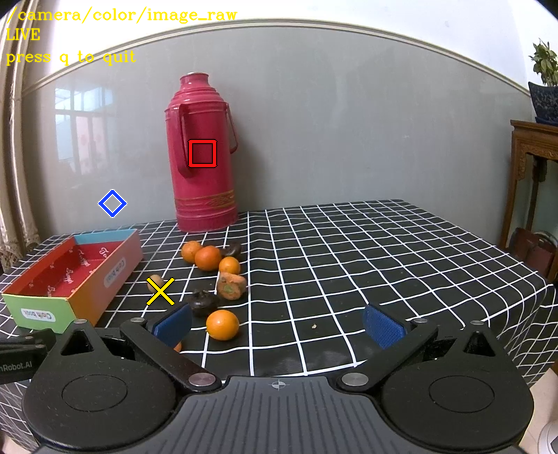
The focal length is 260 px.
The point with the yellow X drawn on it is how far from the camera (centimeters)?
About 33.0 centimetres
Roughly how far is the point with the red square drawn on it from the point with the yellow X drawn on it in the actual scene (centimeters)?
About 30.1 centimetres
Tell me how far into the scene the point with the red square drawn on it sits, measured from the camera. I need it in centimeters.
About 49.9 centimetres
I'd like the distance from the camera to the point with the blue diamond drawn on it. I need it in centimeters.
About 64.2 centimetres
